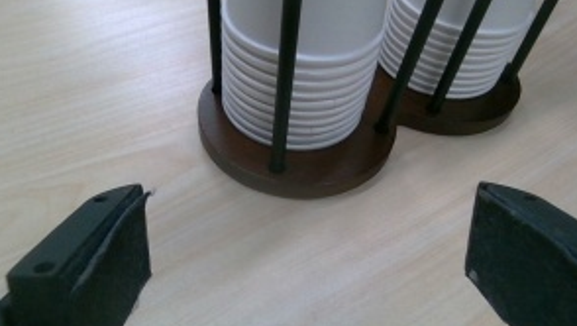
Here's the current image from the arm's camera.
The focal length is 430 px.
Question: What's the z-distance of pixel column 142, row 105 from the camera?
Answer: about 23.8 centimeters

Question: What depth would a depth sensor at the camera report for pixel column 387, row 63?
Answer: about 26.0 centimeters

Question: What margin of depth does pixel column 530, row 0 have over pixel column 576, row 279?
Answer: about 15.6 centimeters

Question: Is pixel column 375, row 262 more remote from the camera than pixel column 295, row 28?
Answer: yes

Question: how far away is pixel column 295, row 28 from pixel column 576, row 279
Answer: about 11.2 centimeters

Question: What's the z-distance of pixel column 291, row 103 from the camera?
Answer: about 18.6 centimeters

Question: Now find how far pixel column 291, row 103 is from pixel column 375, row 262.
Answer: about 7.9 centimeters

